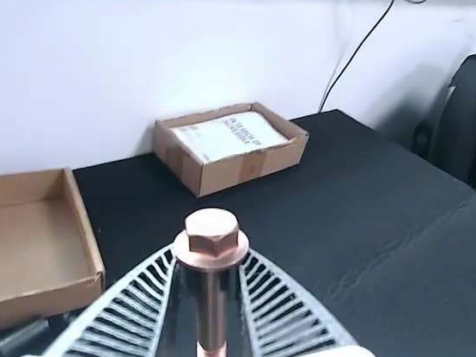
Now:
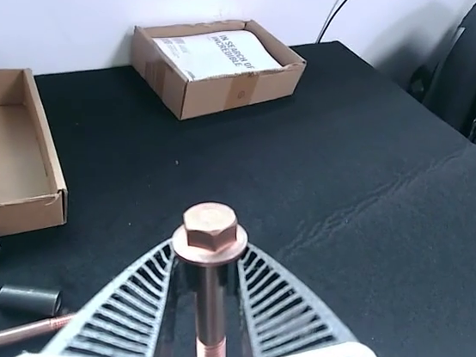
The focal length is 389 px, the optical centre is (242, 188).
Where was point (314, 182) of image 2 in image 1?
[326, 244]
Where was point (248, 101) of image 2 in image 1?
[259, 173]
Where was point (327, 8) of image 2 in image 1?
[323, 83]
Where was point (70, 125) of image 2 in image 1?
[103, 211]
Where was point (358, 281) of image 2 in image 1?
[376, 337]
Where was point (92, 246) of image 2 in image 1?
hidden
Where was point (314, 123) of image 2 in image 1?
[322, 187]
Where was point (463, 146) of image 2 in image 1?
[469, 196]
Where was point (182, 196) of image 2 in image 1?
hidden
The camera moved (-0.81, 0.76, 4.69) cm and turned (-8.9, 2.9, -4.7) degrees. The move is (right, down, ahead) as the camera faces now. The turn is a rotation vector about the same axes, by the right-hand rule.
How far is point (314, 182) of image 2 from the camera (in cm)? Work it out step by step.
Same point in image 1: (326, 244)
Lens distortion: small
With the camera's turn undone = (326, 244) rotated by (8.9, -2.9, 4.7) degrees = (302, 189)
Parallax in x = 302 - 314 = -12 px
Pixels from centre = 302 - 242 = 60 px
Depth = (focal length * move right - pixels from centre * move ahead) / parallax = (389 * (-0.81) - 60 * 4.69) / (-12) = (-315.09 - 281.4) / (-12) = -596.49 / (-12) = 49.7 cm
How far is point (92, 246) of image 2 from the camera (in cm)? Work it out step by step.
Same point in image 1: hidden, so can't triangulate
Depth ~ 32.1 cm
